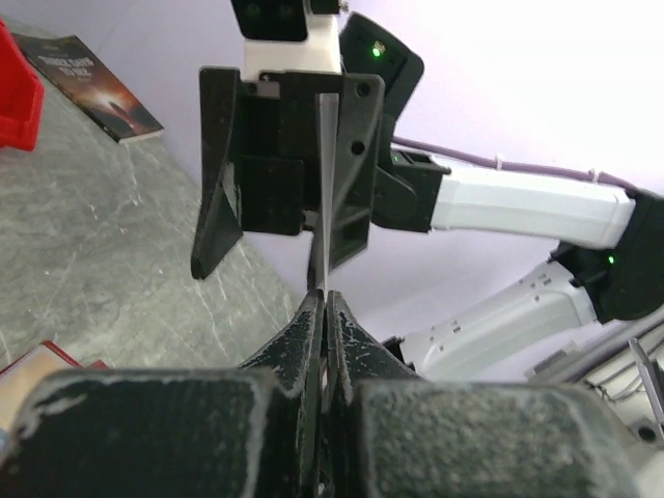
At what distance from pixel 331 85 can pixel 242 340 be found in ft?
1.233

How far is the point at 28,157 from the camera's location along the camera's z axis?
1.467 feet

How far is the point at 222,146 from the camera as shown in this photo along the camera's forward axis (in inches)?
8.39

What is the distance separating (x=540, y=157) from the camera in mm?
652

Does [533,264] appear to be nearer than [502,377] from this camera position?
Yes

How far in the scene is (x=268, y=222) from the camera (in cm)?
25.5

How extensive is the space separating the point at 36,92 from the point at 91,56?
0.365m

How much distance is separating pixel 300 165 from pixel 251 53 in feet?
0.245

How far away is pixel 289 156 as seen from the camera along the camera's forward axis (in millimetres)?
240

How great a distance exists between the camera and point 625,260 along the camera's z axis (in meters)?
0.358

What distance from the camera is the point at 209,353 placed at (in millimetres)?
454

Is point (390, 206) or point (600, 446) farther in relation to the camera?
point (390, 206)

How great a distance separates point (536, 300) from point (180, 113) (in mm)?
679

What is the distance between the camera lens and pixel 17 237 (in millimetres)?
365

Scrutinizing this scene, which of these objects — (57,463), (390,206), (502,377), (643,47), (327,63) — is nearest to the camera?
(57,463)

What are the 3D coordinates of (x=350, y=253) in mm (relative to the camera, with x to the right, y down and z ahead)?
(11, 1, 232)

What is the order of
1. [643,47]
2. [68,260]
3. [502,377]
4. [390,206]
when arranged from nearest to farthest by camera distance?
[390,206], [68,260], [643,47], [502,377]

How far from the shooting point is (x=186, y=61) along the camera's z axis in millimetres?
740

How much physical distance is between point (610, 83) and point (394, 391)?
0.760 metres

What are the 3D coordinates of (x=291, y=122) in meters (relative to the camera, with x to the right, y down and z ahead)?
(-0.023, -0.074, 0.233)

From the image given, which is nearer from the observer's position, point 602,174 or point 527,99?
point 602,174

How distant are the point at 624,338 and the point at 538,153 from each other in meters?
0.330

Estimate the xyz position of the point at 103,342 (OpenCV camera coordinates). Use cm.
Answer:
(-20.2, 8.1, 35.8)
